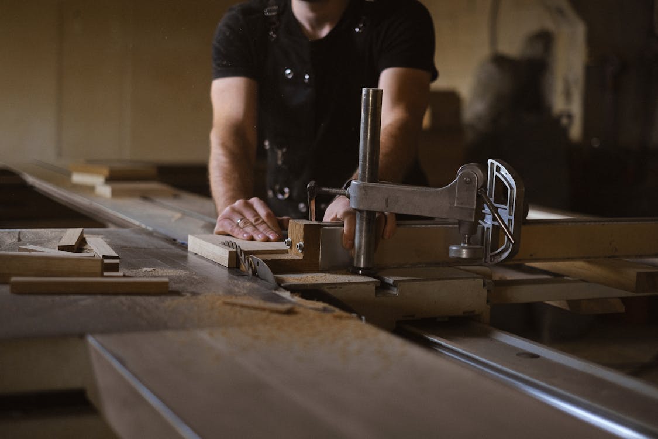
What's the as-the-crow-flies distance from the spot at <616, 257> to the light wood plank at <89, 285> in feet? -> 4
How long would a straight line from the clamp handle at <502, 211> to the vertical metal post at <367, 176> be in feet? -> 1
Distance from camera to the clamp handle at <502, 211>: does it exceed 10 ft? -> no
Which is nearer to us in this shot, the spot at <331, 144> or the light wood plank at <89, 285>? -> light wood plank at <89, 285>
